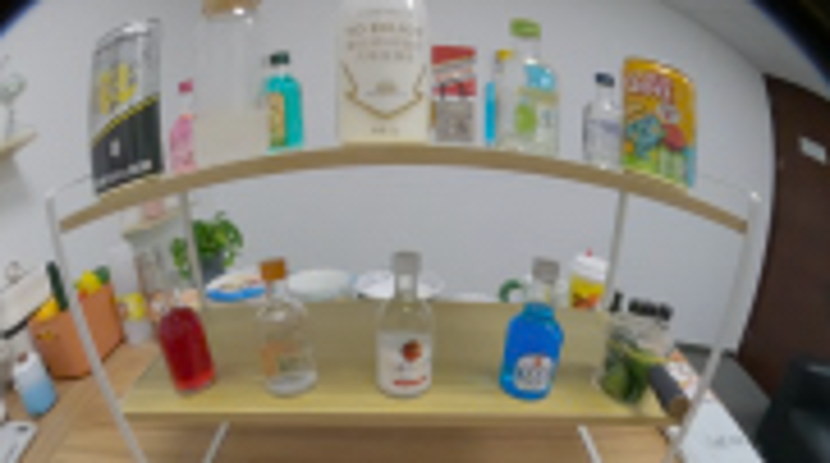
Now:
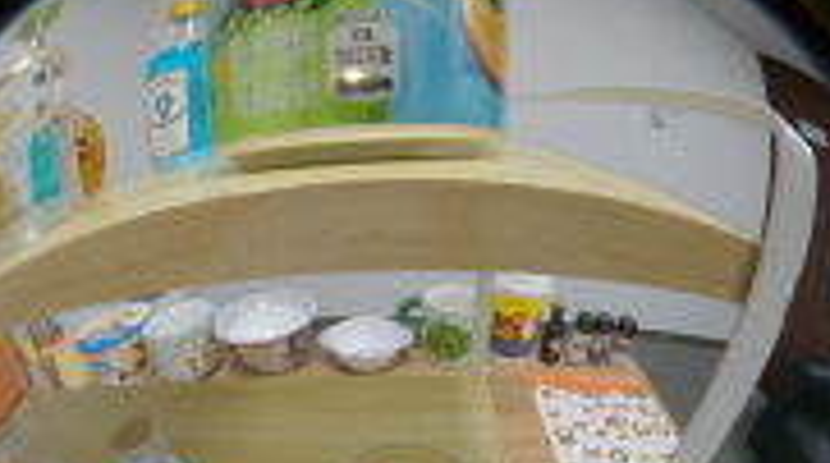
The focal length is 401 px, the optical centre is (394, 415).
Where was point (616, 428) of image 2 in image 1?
hidden
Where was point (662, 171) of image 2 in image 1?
hidden
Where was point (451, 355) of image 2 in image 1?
hidden
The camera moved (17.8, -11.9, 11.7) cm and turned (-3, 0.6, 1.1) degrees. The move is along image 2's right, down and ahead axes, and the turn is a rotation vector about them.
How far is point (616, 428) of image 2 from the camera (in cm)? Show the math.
In image 1: hidden, so can't triangulate
Depth ≈ 47.5 cm
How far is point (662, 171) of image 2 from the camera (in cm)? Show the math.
In image 1: hidden, so can't triangulate
Depth ≈ 140.5 cm
